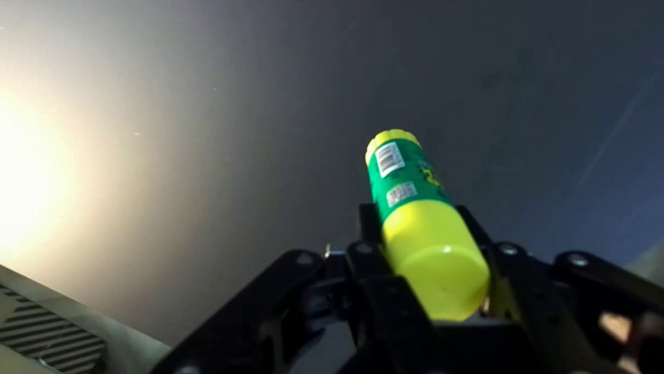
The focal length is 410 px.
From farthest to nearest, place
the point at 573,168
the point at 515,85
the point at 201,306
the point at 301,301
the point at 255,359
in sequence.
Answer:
the point at 201,306 > the point at 573,168 > the point at 515,85 > the point at 301,301 > the point at 255,359

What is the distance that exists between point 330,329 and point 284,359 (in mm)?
379

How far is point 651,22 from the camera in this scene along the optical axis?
0.318m

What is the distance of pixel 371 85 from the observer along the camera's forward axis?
33.4 centimetres

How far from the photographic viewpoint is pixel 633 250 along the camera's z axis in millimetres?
428

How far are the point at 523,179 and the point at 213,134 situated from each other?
287 millimetres

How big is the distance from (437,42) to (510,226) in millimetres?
202

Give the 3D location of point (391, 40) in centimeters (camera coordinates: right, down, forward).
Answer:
(4.7, -11.5, 31.7)

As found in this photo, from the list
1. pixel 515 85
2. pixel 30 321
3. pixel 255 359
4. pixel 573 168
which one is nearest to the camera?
pixel 255 359

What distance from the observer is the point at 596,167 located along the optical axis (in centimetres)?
37.9

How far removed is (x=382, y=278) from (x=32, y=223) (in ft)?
1.299

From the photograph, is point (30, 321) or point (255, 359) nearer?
point (255, 359)

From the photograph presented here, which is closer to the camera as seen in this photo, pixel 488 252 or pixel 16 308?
pixel 488 252

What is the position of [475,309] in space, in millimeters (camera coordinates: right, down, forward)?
(46, 39, 130)

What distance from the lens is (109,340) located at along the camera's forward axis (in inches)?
59.46

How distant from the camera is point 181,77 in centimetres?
32.3

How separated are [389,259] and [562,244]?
368 mm

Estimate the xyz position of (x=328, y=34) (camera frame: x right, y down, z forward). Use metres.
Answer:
(-0.003, -0.118, 0.314)

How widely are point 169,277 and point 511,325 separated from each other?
38.9 cm

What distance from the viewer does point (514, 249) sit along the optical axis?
126mm

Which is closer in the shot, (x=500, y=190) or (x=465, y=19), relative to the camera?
(x=465, y=19)

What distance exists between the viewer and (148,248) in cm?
39.9

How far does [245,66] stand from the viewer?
12.67 inches
